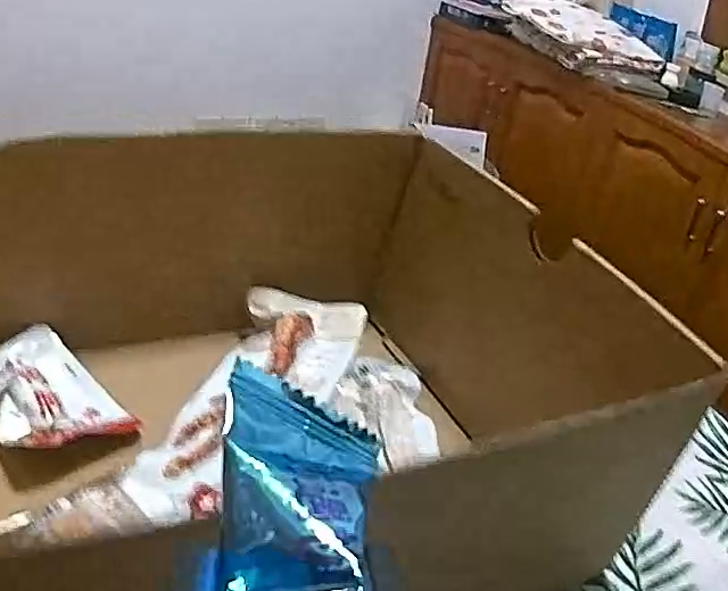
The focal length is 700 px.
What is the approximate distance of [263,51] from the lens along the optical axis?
202.0 centimetres

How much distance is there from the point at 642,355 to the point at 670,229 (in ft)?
4.617

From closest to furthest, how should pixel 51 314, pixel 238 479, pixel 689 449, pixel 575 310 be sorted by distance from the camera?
1. pixel 238 479
2. pixel 575 310
3. pixel 51 314
4. pixel 689 449

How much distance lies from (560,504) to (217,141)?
0.796 ft

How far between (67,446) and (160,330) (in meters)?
0.098

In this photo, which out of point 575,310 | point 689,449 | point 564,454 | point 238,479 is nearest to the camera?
point 238,479

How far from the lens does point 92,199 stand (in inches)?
13.08

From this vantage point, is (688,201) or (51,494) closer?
(51,494)

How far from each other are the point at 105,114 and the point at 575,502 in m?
1.941

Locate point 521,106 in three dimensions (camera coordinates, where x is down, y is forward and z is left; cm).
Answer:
(-54.8, 192.8, -45.6)

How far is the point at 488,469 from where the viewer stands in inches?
7.17

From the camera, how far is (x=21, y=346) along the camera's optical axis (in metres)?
0.337

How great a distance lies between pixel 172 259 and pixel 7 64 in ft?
5.451

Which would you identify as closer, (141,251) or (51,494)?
(51,494)

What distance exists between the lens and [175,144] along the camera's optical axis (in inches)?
13.43

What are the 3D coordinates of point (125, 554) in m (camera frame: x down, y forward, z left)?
(0.055, 0.135, 0.050)

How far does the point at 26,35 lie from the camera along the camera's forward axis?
1.640 m

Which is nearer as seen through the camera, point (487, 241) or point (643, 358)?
point (643, 358)

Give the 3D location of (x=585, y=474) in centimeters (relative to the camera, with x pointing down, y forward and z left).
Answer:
(5.7, 21.6, -7.3)

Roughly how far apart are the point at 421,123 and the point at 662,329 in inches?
80.44

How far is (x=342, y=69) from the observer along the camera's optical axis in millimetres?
2182

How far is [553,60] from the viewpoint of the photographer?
179.0cm

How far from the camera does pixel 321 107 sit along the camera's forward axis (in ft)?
7.283
